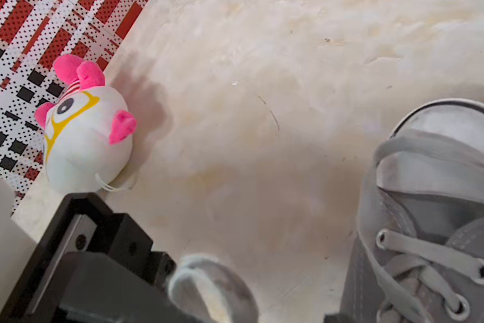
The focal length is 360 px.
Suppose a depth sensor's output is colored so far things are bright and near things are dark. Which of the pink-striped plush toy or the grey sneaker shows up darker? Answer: the grey sneaker
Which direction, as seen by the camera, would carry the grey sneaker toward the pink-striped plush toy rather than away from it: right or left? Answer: left
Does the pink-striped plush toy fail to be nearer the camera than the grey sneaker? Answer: yes
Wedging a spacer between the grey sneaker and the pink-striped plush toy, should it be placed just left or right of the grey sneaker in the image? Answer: left
